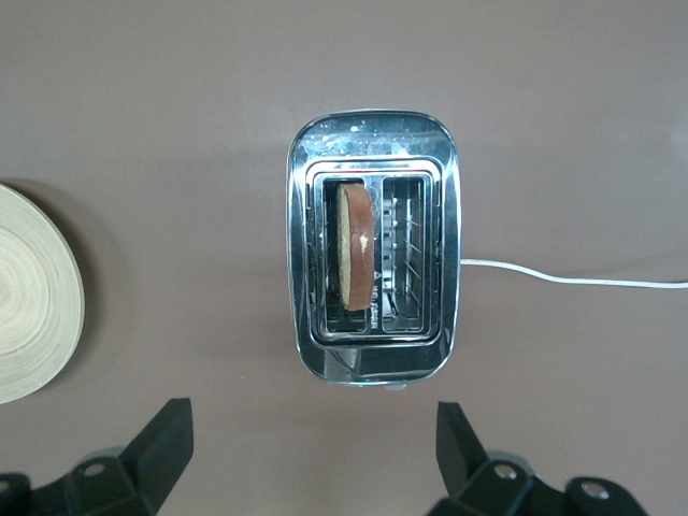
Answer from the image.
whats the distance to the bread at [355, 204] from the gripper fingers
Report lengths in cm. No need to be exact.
19 cm
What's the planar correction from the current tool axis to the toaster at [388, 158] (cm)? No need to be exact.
5 cm right, then 12 cm up
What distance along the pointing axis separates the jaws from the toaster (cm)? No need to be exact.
21 cm
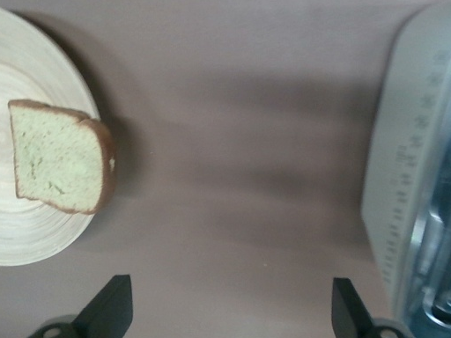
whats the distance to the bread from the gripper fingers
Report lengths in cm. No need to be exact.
29 cm
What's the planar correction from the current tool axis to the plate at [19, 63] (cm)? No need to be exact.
25 cm left, then 14 cm up
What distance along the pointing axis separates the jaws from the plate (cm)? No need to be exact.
23 cm
